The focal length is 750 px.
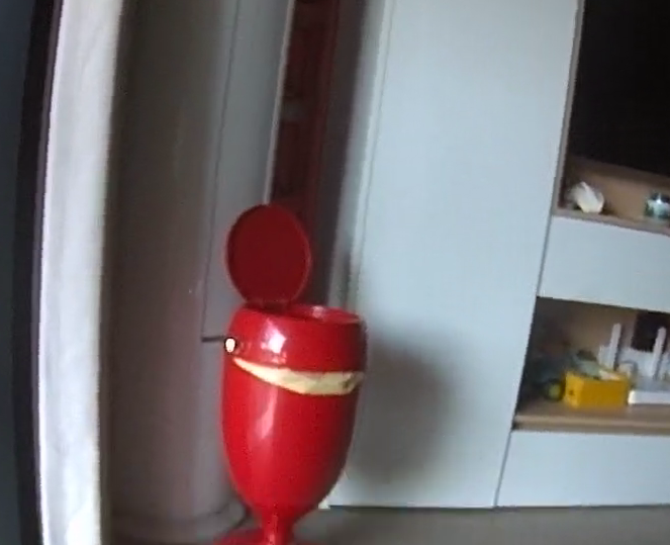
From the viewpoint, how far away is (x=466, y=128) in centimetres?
162.8

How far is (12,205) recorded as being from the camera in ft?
3.522

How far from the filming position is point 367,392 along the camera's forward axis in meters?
1.702

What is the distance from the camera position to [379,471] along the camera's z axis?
173.9cm

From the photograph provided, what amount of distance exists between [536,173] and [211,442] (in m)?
0.923

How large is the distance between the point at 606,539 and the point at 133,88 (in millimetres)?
1484

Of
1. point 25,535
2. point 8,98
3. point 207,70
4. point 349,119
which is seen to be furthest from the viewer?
point 349,119

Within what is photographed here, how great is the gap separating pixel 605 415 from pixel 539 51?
94.9 centimetres

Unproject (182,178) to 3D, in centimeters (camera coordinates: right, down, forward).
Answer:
(-27.7, -17.6, 136.0)

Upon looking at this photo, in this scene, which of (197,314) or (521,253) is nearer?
(197,314)

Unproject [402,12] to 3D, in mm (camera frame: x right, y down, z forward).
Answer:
(143, -569, 1573)

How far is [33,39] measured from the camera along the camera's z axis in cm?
104.1

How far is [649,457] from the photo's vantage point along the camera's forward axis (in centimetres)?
185.8

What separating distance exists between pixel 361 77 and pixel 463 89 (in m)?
0.235

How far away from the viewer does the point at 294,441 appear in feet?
4.037

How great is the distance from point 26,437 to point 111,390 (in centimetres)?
25.0

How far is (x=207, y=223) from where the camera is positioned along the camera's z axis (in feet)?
4.549

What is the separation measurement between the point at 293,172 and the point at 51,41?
2.624 feet

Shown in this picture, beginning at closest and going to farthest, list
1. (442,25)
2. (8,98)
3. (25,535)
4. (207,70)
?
(8,98) < (25,535) < (207,70) < (442,25)

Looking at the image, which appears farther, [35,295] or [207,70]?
[207,70]

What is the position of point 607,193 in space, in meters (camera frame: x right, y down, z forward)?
(0.687, -0.215, 1.827)

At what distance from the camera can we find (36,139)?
1079mm

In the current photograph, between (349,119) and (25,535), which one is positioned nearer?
(25,535)
